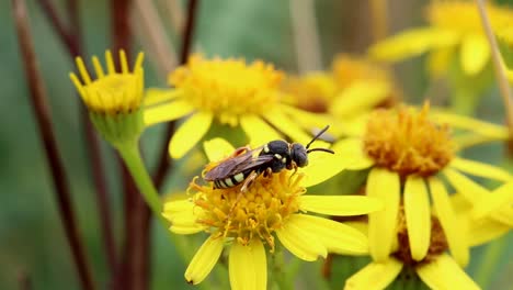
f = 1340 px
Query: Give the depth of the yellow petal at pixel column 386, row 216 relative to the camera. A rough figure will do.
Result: It's 10 cm away.
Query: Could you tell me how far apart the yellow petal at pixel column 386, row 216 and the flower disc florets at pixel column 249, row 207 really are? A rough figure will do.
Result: It comes to 1 cm.
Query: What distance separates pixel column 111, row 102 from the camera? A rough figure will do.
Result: The camera is 10 cm from pixel column 111, row 102.
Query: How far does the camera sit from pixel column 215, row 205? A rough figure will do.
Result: 10 cm or so.
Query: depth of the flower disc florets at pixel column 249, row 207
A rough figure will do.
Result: Around 10 cm.
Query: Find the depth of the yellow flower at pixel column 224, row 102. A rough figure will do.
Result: Roughly 11 cm.
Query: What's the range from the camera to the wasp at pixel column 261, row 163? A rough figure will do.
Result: It's 10 cm away.
